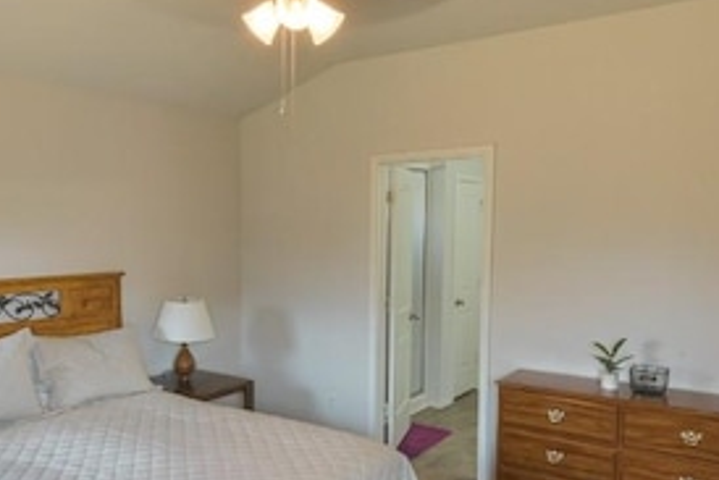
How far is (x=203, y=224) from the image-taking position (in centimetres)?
474

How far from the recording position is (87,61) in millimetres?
3525

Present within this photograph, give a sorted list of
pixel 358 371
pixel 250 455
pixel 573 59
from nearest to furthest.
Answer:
pixel 250 455 < pixel 573 59 < pixel 358 371

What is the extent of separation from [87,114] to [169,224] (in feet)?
2.99

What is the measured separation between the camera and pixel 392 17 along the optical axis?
3.55 metres

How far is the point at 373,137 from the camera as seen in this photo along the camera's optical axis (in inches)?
178

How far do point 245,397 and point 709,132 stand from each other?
2.88 m

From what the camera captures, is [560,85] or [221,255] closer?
[560,85]

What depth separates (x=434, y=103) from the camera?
14.2 feet

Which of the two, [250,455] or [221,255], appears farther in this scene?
[221,255]

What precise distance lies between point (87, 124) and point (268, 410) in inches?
94.4

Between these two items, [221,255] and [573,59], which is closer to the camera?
[573,59]

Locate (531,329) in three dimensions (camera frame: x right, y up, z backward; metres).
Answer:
(0.90, -0.51, -4.07)

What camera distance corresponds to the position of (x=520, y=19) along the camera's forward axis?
3.82 meters

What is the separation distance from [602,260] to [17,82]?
319 cm

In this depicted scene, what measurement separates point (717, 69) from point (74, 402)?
11.2 feet

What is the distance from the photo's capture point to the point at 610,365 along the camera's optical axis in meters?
3.65

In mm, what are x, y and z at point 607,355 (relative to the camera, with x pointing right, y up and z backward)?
(1204, -601, -3785)

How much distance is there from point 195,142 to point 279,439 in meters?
2.49

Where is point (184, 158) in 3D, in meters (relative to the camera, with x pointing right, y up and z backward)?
(-1.20, 0.54, -4.59)

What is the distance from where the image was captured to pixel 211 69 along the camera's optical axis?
4.08 metres

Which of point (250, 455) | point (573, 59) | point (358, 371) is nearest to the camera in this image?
point (250, 455)

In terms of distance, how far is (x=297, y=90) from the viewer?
4817 mm
